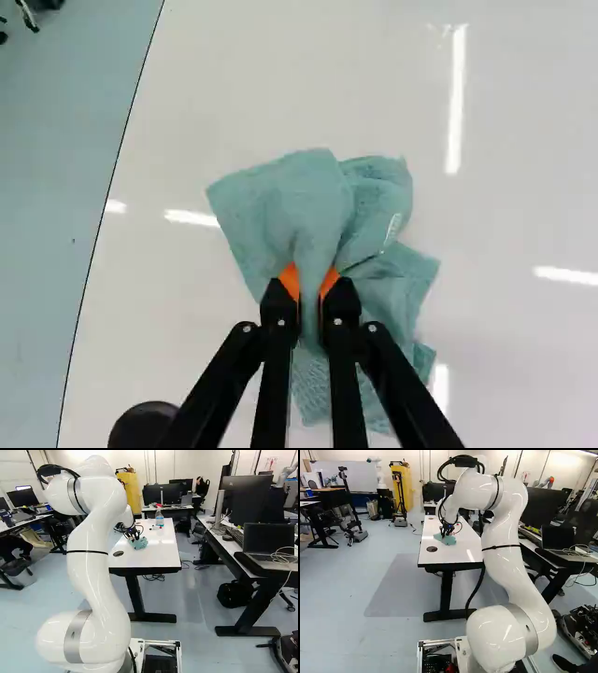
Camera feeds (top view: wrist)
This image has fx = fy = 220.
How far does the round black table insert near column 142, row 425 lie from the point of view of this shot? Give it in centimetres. About 18.9 cm.
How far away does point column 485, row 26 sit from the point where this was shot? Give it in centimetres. Estimated at 24.9 cm.
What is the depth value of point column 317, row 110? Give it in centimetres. Roughly 23.5 cm from the viewpoint.
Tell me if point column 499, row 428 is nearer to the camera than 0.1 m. no
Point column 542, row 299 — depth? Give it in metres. I'd say 0.201 m.
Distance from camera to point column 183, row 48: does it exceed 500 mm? no
